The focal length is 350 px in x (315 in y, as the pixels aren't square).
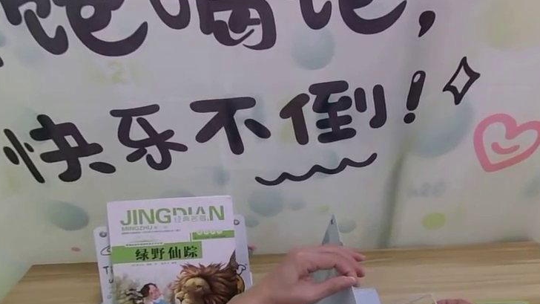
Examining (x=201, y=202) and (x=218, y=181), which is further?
(x=218, y=181)

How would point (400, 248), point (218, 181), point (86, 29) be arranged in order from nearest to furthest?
point (86, 29)
point (218, 181)
point (400, 248)

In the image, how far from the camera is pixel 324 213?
63.2cm

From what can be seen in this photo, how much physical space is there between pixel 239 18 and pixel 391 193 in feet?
1.294

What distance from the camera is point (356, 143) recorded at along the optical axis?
55.4 cm

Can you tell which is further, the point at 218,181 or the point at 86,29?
the point at 218,181

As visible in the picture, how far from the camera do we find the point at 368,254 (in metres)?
0.679

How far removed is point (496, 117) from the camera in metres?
0.560

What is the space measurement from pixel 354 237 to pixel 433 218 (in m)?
0.162

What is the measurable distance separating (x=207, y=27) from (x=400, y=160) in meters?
0.360

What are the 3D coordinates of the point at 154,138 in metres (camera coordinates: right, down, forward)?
(-0.169, -0.019, 0.561)

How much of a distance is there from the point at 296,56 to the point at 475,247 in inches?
21.58

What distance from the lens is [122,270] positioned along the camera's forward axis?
505mm

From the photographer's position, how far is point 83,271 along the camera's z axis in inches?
26.63

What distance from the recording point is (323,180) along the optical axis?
1.942 feet

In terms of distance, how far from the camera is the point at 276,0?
46.7 centimetres

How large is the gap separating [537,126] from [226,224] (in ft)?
1.782

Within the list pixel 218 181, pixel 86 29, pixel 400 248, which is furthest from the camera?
pixel 400 248

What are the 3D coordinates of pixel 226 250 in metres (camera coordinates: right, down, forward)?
(-0.063, 0.156, 0.506)

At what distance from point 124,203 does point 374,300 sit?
0.421 metres

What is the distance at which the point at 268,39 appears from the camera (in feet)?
1.597

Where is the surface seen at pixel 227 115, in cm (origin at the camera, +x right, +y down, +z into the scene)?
(-6.0, -5.7, 54.1)
